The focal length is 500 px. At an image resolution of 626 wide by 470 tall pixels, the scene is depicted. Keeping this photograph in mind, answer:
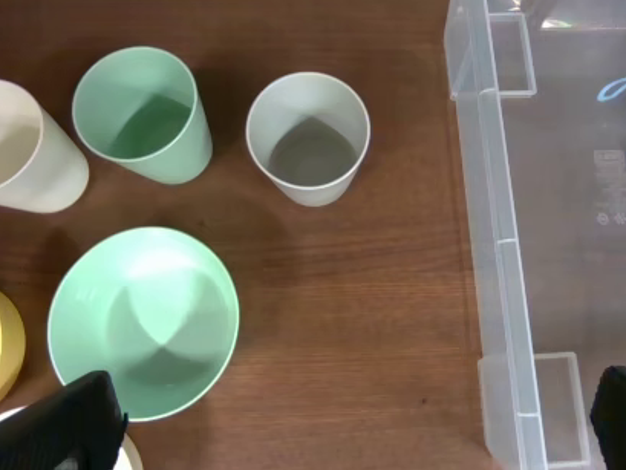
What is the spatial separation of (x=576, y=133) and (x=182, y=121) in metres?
0.314

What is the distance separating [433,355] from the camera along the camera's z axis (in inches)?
14.01

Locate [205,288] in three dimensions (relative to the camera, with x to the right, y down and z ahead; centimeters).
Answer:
(-7.7, 3.9, 37.4)

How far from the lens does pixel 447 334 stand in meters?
0.358

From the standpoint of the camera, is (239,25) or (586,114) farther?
(239,25)

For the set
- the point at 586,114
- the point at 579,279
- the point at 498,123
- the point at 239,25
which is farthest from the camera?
the point at 239,25

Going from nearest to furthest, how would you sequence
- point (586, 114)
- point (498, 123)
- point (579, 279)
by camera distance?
point (498, 123) < point (579, 279) < point (586, 114)

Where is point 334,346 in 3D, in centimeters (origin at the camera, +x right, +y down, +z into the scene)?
(1.6, 8.1, 36.2)

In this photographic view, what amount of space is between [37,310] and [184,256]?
4.58 inches

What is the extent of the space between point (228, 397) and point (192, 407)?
1.04 inches

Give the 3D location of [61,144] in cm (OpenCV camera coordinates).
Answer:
(-16.5, -6.0, 34.5)

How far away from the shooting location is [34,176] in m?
0.329

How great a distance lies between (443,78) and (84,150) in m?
0.293

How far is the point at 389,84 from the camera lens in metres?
0.403

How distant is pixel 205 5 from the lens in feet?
1.408

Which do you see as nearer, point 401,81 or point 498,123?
point 498,123

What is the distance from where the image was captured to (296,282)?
0.374 meters

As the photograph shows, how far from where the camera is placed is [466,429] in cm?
34.4

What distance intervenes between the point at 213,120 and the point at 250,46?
0.072 meters

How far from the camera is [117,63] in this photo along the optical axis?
33.2 centimetres

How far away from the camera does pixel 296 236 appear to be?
38.1cm

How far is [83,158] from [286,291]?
184 mm
